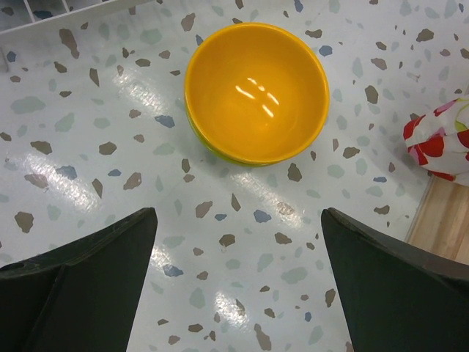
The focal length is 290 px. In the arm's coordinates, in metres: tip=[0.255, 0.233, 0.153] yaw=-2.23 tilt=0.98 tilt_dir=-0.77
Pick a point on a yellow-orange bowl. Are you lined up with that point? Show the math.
Yellow-orange bowl: at (256, 89)
Where the gripper would land if it went straight down: (216, 211)
Offset right in the picture: about 0.032 m
Offset up in the picture: about 0.111 m
Picture right, in the arm's axes = (cos(yaw), sin(yaw)) = (cos(-2.23), sin(-2.23)) = (-0.612, -0.790)
Picture up, in the arm's axes = (-sin(yaw), cos(yaw)) = (0.790, -0.612)
Move = offset right * picture right + offset up * picture up = 0.032 * (-0.612, -0.790) + 0.111 * (0.790, -0.612) = (0.068, -0.093) m
Target = tip + move = (0.255, 0.233) + (0.068, -0.093) = (0.323, 0.140) m
Distance to move = sqrt(0.068^2 + (-0.093)^2) = 0.115 m
Lined up (within 0.02 m)? 0.115 >= 0.02, so no
